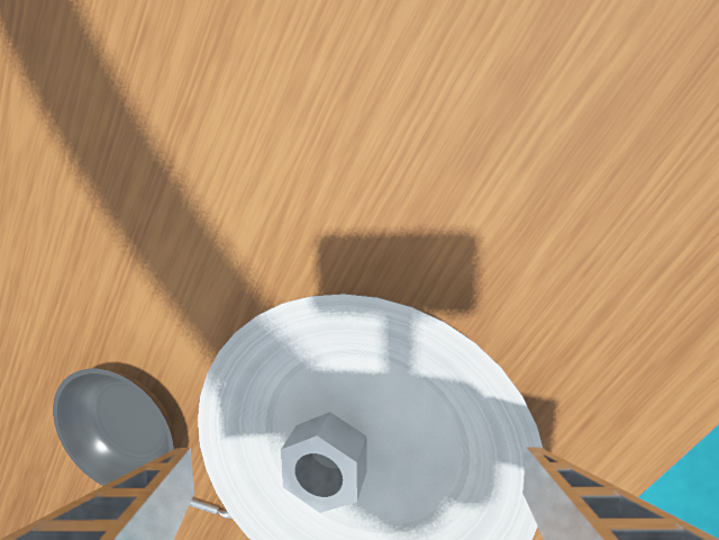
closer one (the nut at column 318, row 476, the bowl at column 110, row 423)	nut
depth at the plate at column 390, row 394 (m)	0.209
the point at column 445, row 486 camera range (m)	0.215
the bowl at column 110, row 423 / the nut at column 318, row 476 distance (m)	0.138
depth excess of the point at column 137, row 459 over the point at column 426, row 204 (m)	0.075
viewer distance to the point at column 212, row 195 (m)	0.210
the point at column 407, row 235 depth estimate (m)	0.192
